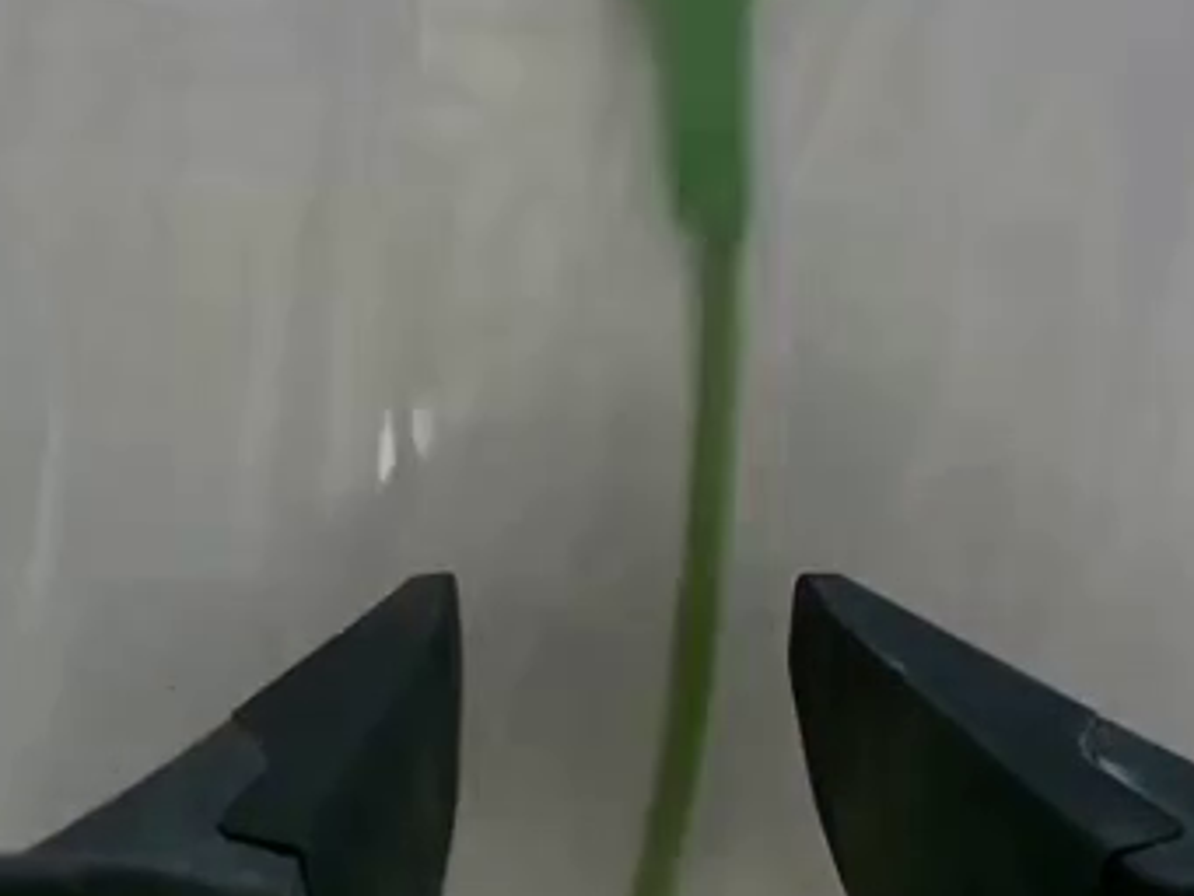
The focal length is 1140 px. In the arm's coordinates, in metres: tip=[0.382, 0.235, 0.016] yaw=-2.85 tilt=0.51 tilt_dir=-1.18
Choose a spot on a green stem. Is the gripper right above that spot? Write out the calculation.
Green stem: pixel (705, 460)
Spot straight below the gripper: (623, 630)
Error right in the image ≈ 0.009 m
Error up in the image ≈ 0.018 m
Image right, in the arm's axes = (cos(yaw), sin(yaw)) = (cos(-2.85), sin(-2.85)) = (-0.958, -0.287)
Image up, in the arm's axes = (-sin(yaw), cos(yaw)) = (0.287, -0.958)
Move = error right × image right + error up × image up = 0.009 × (-0.958, -0.287) + 0.018 × (0.287, -0.958) = (-0.003, -0.020) m
Goal = tip + move = (0.382, 0.235) + (-0.003, -0.020) = (0.379, 0.215) m
Length of the move = √((-0.003)² + (-0.020)²) = 0.02022 m
Lined up (within 0.02 m)? 0.02022 ≥ 0.02, so no
